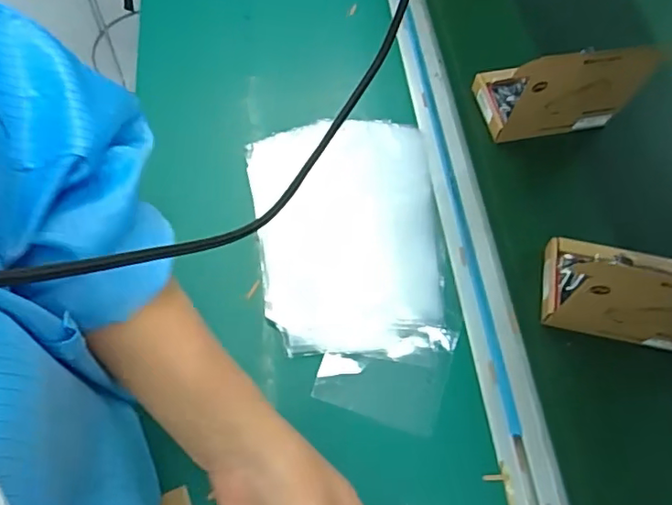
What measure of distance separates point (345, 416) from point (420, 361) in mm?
78

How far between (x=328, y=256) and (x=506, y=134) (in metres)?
0.232

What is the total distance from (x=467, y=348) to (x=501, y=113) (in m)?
0.253

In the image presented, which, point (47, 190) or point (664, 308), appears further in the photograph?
point (664, 308)

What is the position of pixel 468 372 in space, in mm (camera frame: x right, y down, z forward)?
(112, 102, 488)

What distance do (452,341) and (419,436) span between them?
87 millimetres

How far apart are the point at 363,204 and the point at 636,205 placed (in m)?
0.322

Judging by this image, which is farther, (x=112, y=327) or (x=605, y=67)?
(x=605, y=67)

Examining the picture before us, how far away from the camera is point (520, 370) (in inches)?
20.14

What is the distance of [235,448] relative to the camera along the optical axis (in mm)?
317

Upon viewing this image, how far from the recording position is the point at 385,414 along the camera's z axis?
18.36 inches

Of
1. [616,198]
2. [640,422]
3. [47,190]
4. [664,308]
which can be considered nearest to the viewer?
[47,190]

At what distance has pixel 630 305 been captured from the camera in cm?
44.6

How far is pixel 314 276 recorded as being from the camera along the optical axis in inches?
20.42

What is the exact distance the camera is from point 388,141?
23.35 inches

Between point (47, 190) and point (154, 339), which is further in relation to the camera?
point (154, 339)

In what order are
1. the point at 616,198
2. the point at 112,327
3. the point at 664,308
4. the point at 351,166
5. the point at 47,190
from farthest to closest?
1. the point at 616,198
2. the point at 351,166
3. the point at 664,308
4. the point at 112,327
5. the point at 47,190

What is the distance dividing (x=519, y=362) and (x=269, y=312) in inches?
8.90

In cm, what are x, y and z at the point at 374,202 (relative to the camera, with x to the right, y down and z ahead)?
(3.7, -4.8, 55.3)

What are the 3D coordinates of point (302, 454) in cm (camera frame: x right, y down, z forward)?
(-1.9, 11.3, 32.4)

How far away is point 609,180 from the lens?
2.135 ft

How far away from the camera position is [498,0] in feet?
3.088

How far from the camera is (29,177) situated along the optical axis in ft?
0.902
